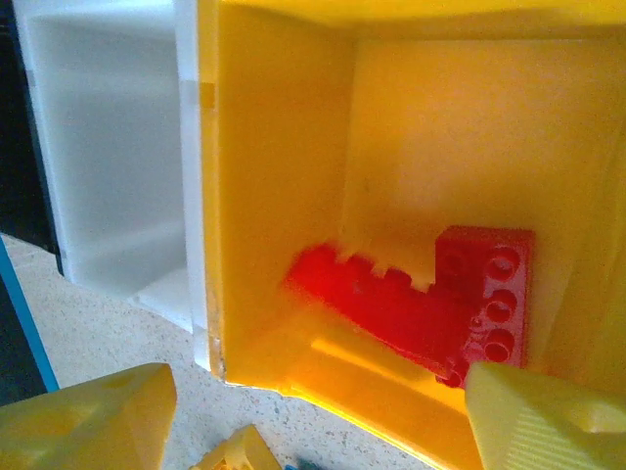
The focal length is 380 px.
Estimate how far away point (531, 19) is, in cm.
10.7
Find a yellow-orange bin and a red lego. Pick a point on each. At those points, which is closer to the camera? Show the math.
Yellow-orange bin: at (370, 124), depth: about 16.6 cm
Red lego: at (453, 325), depth: about 13.1 cm
Compare the depths: 13.1 < 16.6
Answer: red lego
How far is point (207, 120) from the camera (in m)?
0.115
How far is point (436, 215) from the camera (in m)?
0.160
